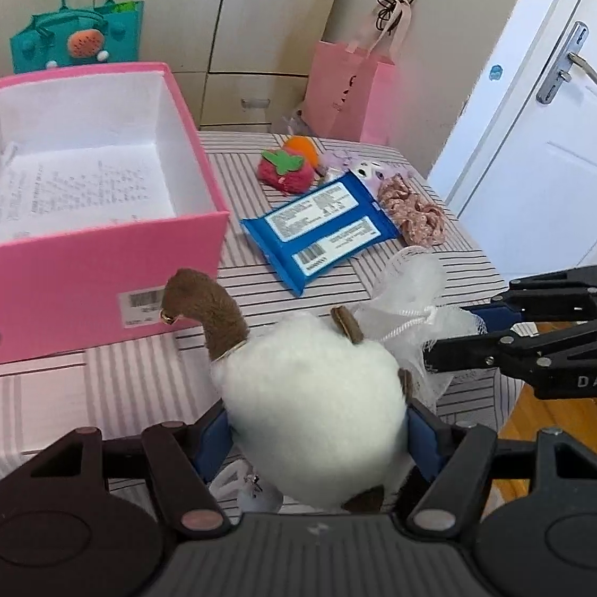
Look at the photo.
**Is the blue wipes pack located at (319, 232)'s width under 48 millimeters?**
No

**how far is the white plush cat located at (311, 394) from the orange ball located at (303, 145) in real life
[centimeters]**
approx 40.8 centimeters

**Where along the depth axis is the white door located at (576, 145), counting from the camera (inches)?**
Close to 31.6 inches.

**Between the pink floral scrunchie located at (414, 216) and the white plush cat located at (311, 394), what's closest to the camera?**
The nearer one is the white plush cat.

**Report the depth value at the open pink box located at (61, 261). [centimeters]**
Depth: 18.5 centimeters.

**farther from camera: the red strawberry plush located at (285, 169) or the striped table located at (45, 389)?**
the red strawberry plush

